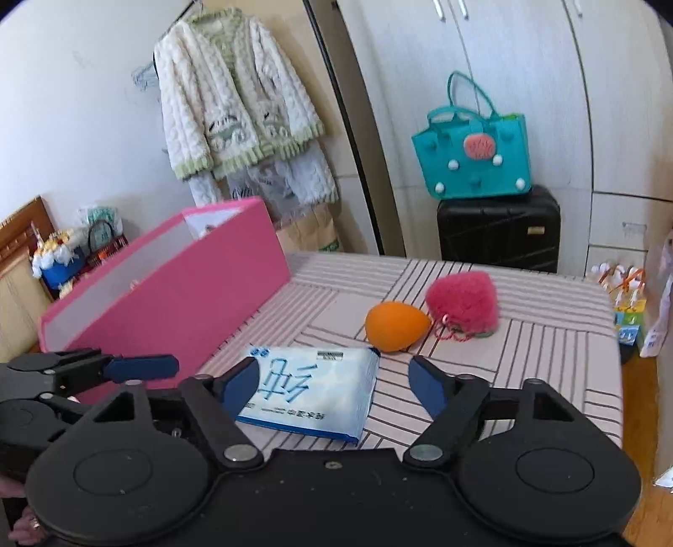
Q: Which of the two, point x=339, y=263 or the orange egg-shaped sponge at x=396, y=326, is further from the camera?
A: point x=339, y=263
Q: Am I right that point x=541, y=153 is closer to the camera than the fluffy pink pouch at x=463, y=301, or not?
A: No.
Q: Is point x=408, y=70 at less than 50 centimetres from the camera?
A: No.
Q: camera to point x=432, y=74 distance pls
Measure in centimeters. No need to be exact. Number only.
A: 75
